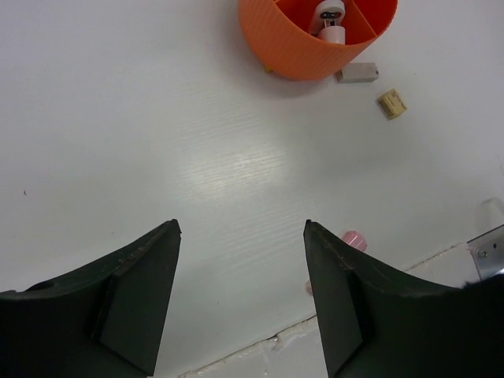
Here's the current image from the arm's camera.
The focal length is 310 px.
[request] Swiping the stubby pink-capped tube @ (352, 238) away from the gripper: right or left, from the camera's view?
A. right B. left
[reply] A
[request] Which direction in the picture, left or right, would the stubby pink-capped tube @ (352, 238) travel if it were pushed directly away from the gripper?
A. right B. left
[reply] A
